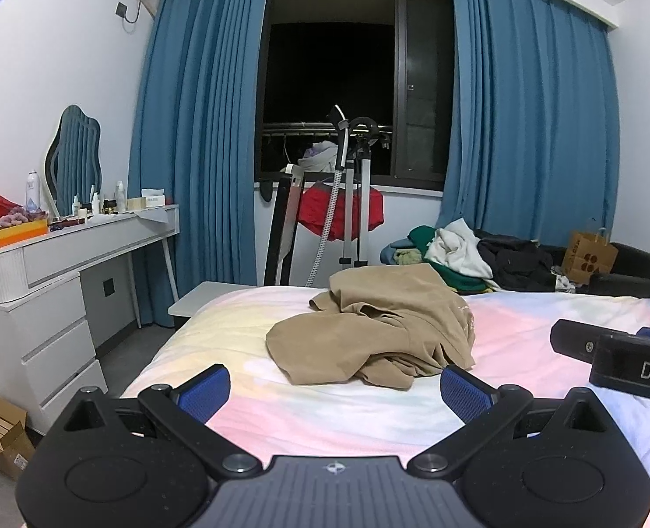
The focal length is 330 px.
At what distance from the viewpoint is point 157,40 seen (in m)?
1.564

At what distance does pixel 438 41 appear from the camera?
1632 mm

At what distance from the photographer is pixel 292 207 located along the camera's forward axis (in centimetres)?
125.0

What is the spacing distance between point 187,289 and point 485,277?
1662mm

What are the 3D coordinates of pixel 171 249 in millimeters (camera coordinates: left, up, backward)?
(929, 102, -1830)

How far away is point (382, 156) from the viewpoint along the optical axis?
195.3cm

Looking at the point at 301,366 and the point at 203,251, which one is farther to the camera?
the point at 203,251

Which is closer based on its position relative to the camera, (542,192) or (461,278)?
(461,278)

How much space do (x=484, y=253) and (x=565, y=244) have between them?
899 millimetres

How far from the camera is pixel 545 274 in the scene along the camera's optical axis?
1.249 metres

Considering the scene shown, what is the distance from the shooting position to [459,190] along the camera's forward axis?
1614mm

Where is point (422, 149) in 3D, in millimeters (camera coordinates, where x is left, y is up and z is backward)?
(-583, 701, -1839)

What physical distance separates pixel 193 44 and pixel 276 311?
6.274 feet

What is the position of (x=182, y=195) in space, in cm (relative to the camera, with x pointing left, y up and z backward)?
(84.9, 41.9, -179.1)

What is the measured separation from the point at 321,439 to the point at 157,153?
197.4 cm

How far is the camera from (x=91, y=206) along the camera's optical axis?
1353 mm

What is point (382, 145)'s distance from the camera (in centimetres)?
189.4

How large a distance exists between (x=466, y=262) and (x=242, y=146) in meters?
1.317

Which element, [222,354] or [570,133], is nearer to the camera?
[222,354]

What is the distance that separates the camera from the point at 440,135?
179.9cm

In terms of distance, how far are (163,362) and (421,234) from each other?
4.581 feet

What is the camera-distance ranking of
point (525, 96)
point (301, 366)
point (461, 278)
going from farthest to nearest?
point (525, 96), point (461, 278), point (301, 366)

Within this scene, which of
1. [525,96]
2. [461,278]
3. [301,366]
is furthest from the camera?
[525,96]
